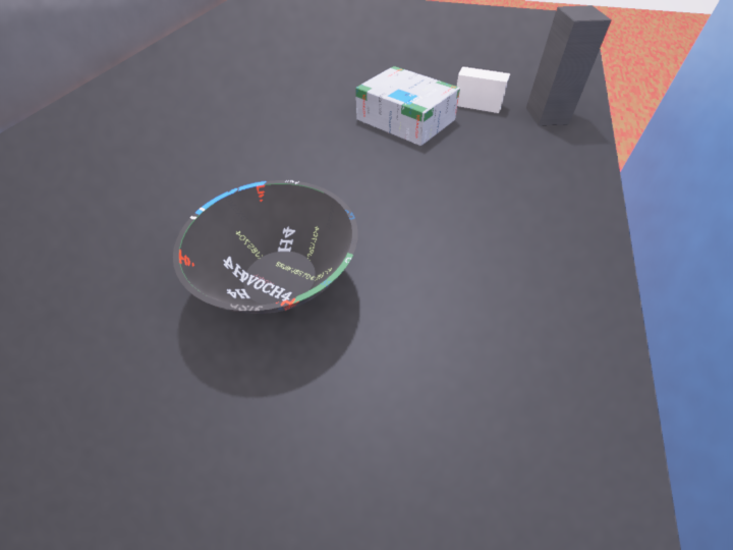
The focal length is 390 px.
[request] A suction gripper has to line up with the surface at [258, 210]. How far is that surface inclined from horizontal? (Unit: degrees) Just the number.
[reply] 56
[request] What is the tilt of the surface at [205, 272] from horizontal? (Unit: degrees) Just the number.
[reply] 55
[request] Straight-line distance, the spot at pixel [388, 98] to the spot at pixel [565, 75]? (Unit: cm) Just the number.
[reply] 21.3
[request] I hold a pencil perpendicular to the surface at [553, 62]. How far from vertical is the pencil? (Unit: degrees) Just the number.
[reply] 90
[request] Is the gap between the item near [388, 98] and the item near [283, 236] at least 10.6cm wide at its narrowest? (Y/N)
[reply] Y.
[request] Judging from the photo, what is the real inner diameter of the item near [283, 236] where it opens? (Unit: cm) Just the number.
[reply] 13.6
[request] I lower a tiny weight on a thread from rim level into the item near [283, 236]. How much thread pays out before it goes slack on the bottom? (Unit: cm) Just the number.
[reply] 5.2
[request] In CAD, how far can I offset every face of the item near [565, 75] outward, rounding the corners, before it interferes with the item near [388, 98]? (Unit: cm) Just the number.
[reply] 10.6
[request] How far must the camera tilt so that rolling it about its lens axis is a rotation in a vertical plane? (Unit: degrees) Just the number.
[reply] 50
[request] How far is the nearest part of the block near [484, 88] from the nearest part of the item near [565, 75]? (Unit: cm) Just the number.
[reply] 3.3
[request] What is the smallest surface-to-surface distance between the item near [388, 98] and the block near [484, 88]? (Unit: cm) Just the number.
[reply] 3.4
